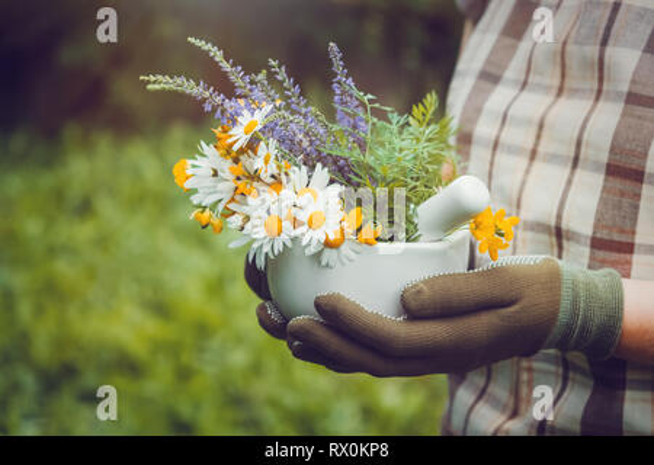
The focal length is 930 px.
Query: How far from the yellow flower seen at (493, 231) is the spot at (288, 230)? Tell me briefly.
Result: About 12.8 cm, straight-line.
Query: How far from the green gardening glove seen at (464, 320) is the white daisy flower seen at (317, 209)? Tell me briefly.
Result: About 12.0 cm, straight-line.
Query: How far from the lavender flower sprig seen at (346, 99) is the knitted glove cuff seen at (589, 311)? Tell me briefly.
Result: About 20.6 cm, straight-line.
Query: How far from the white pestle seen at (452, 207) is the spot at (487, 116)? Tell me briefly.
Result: About 19.8 cm, straight-line.
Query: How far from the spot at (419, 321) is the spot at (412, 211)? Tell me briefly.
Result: About 7.0 cm, straight-line.
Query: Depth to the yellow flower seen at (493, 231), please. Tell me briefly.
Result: 57.4 cm, roughly.
